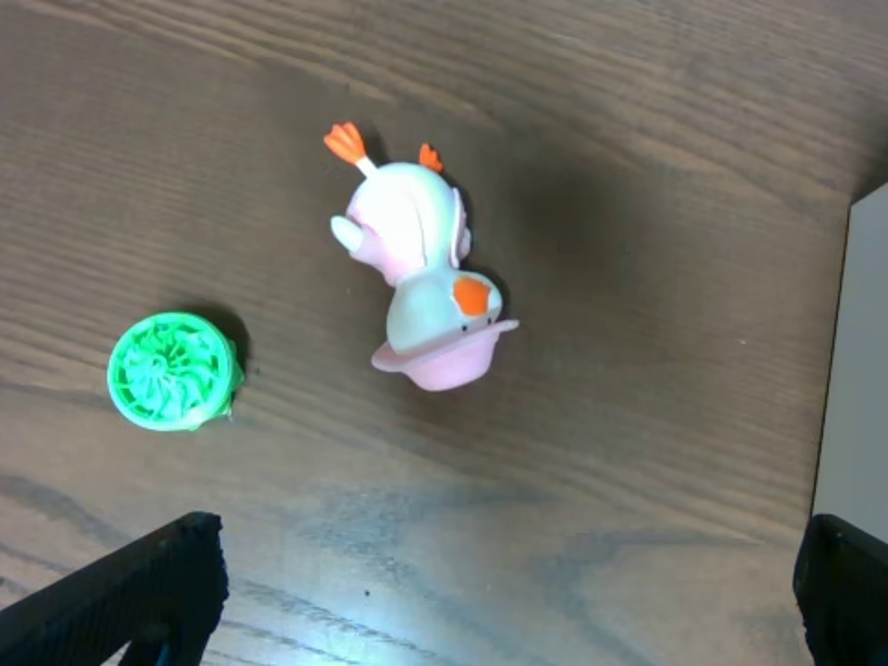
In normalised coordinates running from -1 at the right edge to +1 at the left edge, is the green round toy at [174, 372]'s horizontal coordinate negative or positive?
positive
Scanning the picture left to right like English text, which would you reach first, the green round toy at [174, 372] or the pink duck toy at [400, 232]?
the green round toy
